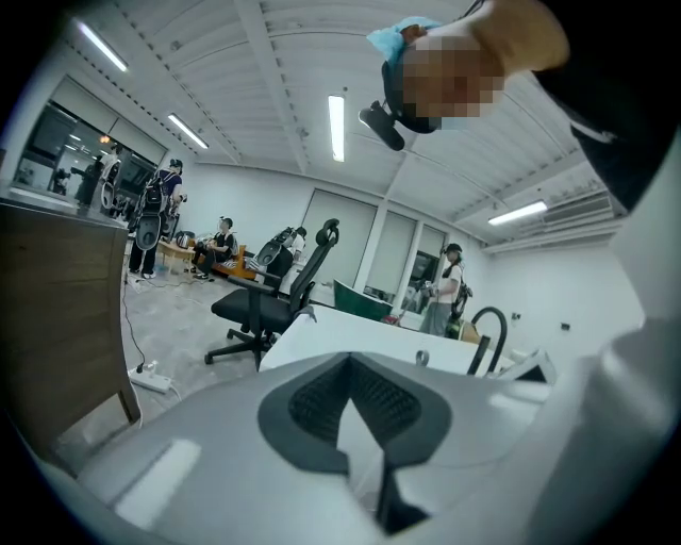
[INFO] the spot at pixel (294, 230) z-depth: 2.56 metres
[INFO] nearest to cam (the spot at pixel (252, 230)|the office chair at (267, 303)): the office chair at (267, 303)
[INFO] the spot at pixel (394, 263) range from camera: 3.42 metres
